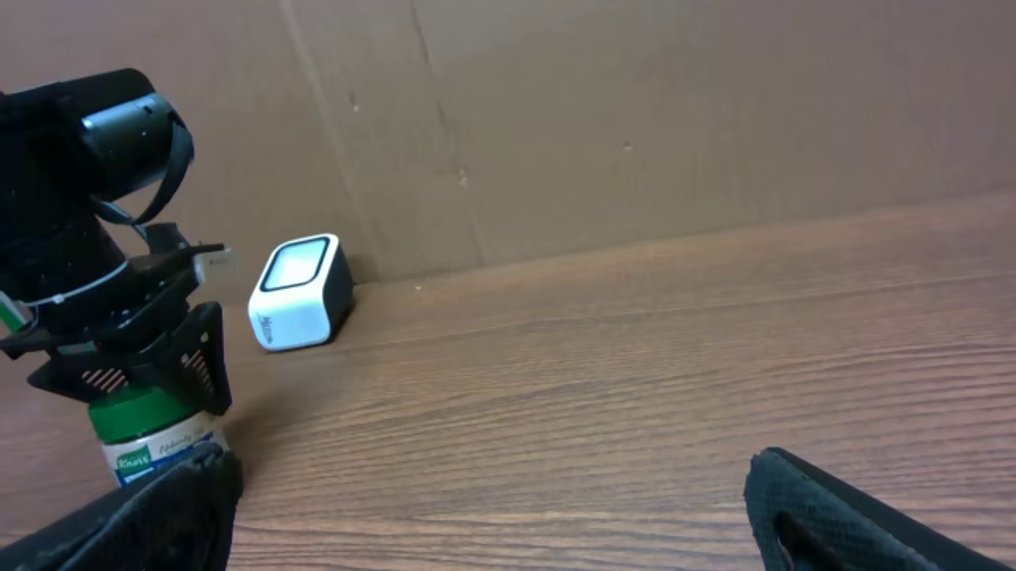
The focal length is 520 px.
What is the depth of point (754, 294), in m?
0.46
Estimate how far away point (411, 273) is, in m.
0.69
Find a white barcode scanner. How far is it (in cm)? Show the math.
Pixel: (302, 298)
Opposite edges: (249, 303), (352, 282)
Span in the image = √((352 − 249)² + (303 − 282)²) = 105 px
Real span ≈ 11.7 cm
Depth = focal length × real span ÷ span in the image = 520 × 11.7 ÷ 105 = 57.9 cm
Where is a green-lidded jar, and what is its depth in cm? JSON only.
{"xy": [150, 427], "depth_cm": 32.9}
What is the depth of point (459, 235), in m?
0.65
